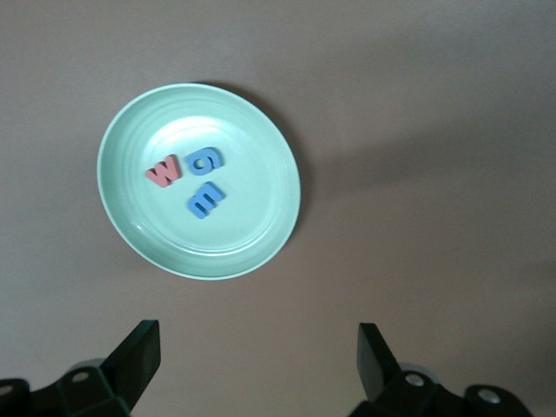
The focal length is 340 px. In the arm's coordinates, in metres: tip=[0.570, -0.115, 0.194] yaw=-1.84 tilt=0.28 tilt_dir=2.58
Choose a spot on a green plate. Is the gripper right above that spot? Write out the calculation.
Green plate: pixel (282, 187)
Going straight down, the gripper lands at: (284, 210)
Error right in the picture ≈ -0.002 m
Error up in the picture ≈ 0.022 m
Picture right, in the arm's axes = (cos(yaw), sin(yaw)) = (cos(-1.84), sin(-1.84)) = (-0.266, -0.964)
Picture up, in the arm's axes = (-sin(yaw), cos(yaw)) = (0.964, -0.266)
Move = error right × picture right + error up × picture up = -0.002 × (-0.266, -0.964) + 0.022 × (0.964, -0.266) = (0.022, -0.004) m
Target = tip + move = (0.570, -0.115) + (0.022, -0.004) = (0.592, -0.119) m
Distance to move = √(0.022² + (-0.004)²) = 0.022 m
Lined up (within 0.02 m)? 0.022 ≥ 0.02, so no
